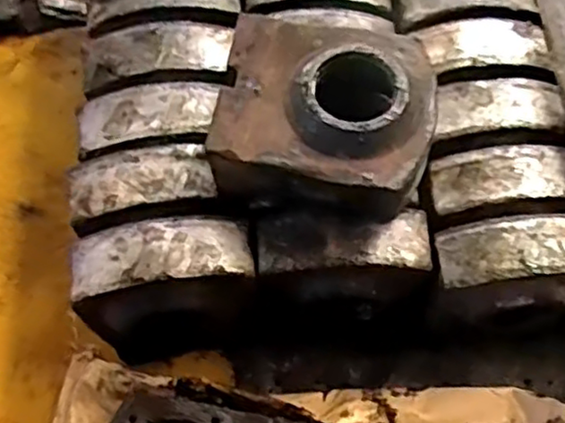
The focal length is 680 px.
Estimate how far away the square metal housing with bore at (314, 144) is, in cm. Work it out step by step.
Opposite edges: (215, 102), (434, 135)
True span ≈ 20.3 cm
Apparent span = √((434 - 215)² + (135 - 102)²) = 221 px
Depth = focal length · true span / apparent span = 680 · 20.3 / 221 = 62.5 cm
